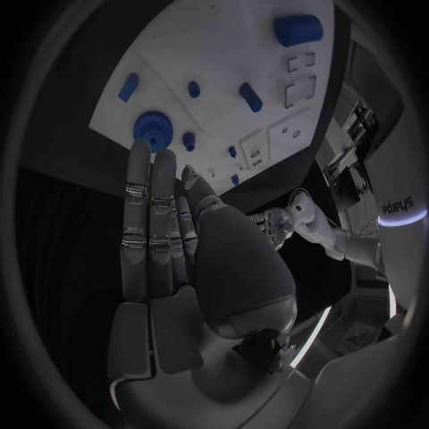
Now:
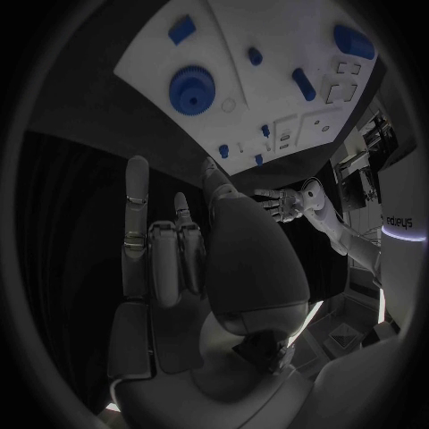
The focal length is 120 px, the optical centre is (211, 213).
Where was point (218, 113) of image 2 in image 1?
[181, 146]
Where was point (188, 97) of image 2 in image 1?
[148, 139]
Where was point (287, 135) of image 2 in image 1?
[256, 151]
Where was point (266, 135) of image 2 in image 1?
[233, 156]
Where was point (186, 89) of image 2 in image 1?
[144, 133]
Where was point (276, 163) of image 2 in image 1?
[255, 180]
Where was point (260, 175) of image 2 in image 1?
[242, 195]
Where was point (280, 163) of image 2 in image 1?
[259, 179]
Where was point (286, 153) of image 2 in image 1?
[262, 168]
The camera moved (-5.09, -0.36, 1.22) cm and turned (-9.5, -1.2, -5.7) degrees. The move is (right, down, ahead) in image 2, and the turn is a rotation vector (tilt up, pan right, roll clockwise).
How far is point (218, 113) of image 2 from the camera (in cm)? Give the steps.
Same point in image 1: (181, 146)
Lens distortion: too large to triangulate
Depth: about 17.5 cm
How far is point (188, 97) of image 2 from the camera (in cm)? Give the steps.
Same point in image 1: (148, 139)
Lens distortion: too large to triangulate
Depth: about 12.0 cm
